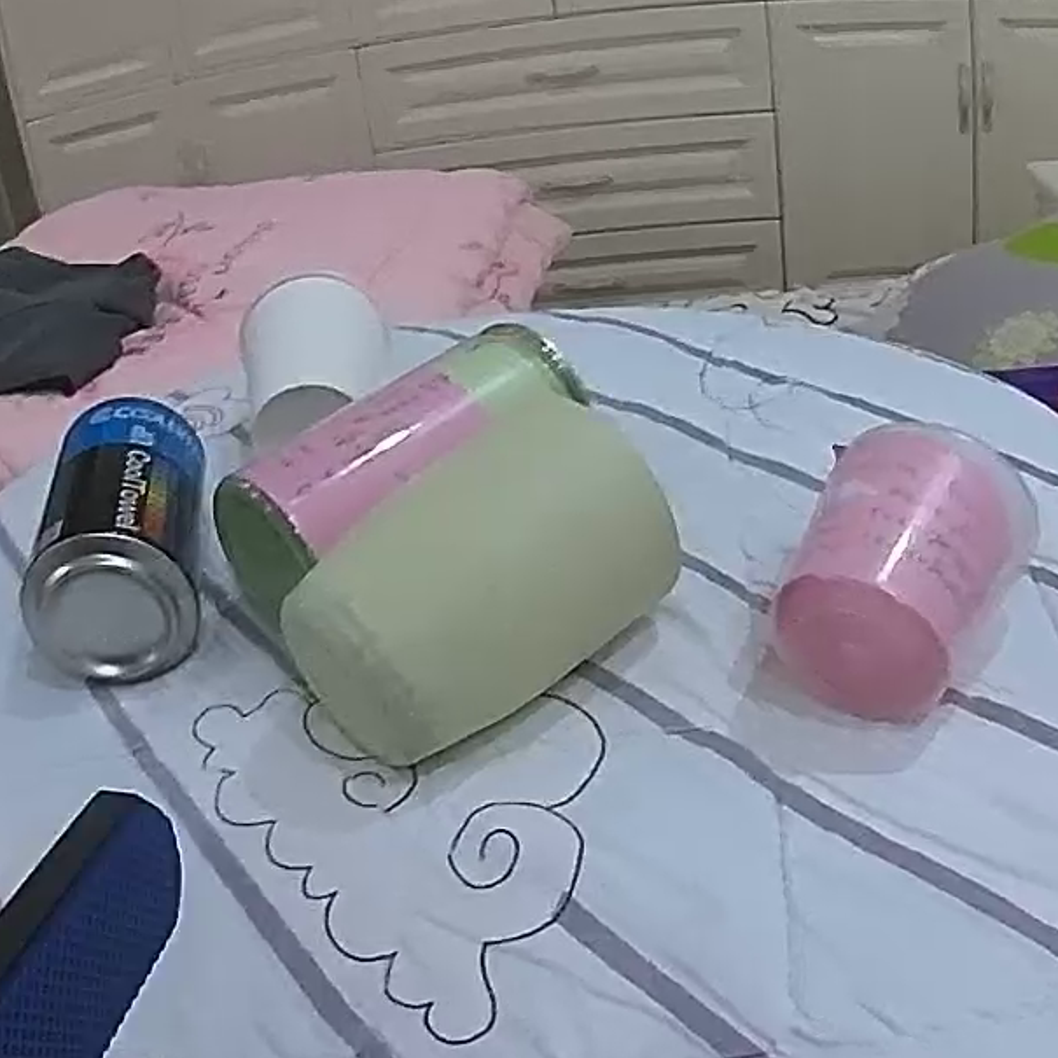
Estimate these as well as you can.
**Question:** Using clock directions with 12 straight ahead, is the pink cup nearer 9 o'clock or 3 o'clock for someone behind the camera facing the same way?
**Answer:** 3 o'clock

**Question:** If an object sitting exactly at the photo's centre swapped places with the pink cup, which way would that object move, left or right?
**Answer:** right

